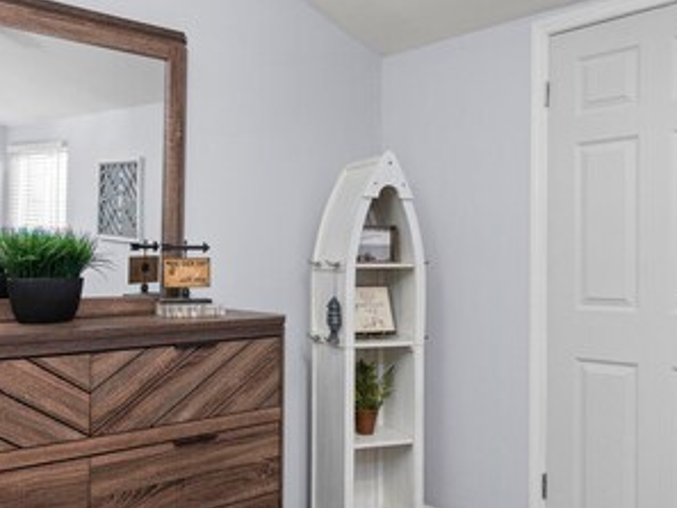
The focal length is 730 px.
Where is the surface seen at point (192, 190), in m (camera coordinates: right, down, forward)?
(-0.58, -0.25, 2.80)

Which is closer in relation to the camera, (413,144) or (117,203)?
(117,203)

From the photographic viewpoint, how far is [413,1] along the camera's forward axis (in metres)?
3.11

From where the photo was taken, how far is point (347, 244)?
289 cm

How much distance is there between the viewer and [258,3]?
120 inches

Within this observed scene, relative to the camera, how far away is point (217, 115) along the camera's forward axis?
9.51ft

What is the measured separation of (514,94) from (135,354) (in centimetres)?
193

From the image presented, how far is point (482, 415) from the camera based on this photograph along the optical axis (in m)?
3.21

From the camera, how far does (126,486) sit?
2041 millimetres

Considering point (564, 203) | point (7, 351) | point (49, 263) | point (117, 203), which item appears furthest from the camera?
point (564, 203)

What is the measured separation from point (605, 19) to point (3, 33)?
2.16 meters

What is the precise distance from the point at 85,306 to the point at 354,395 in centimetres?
116

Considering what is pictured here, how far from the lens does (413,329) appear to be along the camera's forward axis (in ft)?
10.0

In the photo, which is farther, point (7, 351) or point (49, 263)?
point (49, 263)

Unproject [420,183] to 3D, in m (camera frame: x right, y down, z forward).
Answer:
(0.36, -0.32, 3.45)

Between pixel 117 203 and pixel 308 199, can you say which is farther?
pixel 308 199

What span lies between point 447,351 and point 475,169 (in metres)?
0.81

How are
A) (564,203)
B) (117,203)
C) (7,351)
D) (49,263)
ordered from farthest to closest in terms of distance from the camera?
1. (564,203)
2. (117,203)
3. (49,263)
4. (7,351)

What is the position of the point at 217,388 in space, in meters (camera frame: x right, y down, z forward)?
(-0.39, 0.43, 2.30)

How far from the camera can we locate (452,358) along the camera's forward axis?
3.32m

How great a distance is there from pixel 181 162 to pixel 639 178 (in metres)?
1.67

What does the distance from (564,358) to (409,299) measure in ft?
2.08

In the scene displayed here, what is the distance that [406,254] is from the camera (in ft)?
10.3
